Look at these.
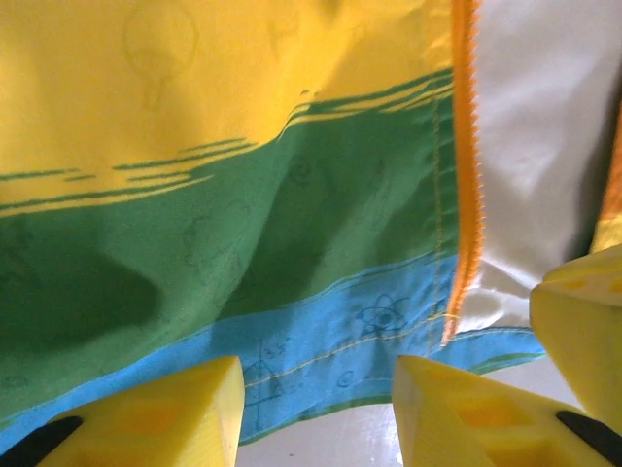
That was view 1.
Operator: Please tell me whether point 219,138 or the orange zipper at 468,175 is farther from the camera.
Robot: orange zipper at 468,175
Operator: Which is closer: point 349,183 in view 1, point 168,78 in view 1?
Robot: point 168,78 in view 1
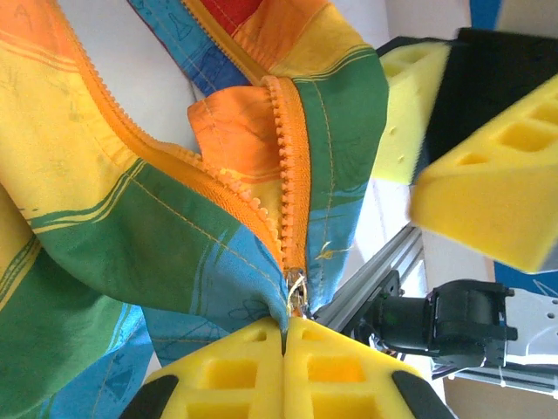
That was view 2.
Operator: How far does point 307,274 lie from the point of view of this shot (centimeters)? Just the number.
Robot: 10.1
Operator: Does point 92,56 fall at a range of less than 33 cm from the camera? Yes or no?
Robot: Yes
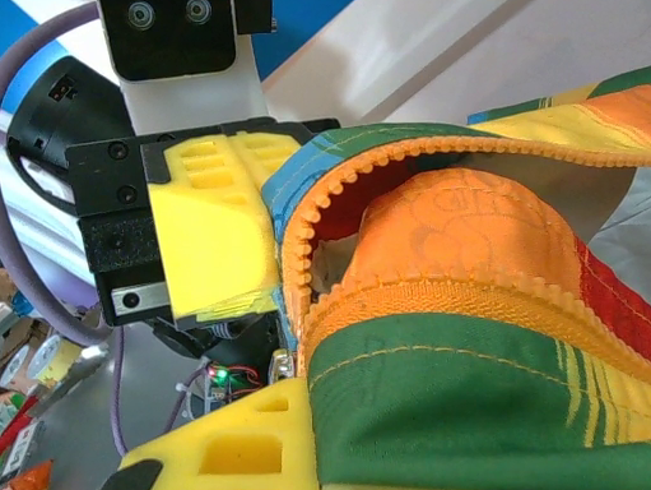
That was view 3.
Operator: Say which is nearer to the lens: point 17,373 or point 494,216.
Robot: point 494,216
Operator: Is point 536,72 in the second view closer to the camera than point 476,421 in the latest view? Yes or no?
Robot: No
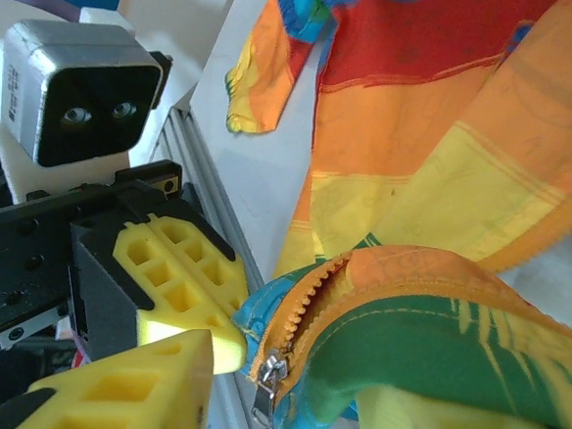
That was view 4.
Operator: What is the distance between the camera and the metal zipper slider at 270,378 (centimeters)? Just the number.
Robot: 11.8
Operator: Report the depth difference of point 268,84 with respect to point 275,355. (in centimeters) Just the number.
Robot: 25.9
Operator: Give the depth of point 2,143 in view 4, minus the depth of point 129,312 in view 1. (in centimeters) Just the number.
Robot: 4.9
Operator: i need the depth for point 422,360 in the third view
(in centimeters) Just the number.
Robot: 6.8
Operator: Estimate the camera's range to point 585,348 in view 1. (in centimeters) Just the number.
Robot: 9.0
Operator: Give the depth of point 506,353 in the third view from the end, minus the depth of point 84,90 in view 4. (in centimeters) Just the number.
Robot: 22.1
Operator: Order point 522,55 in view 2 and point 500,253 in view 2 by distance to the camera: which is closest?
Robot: point 500,253 in view 2
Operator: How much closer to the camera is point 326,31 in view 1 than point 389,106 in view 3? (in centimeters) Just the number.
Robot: 63.1
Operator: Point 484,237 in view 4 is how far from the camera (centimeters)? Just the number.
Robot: 14.9
